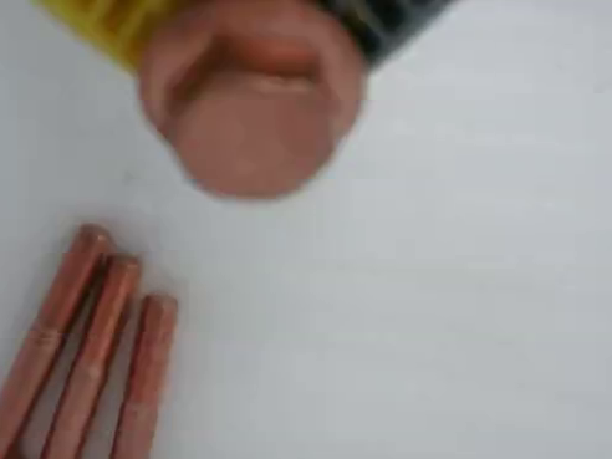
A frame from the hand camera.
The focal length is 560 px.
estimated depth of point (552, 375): 8.8 inches
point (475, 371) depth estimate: 8.7 inches
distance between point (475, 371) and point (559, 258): 2.1 inches
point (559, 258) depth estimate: 8.8 inches
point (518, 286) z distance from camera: 8.8 inches
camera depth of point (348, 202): 8.5 inches
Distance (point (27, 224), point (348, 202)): 4.7 inches
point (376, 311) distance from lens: 8.6 inches
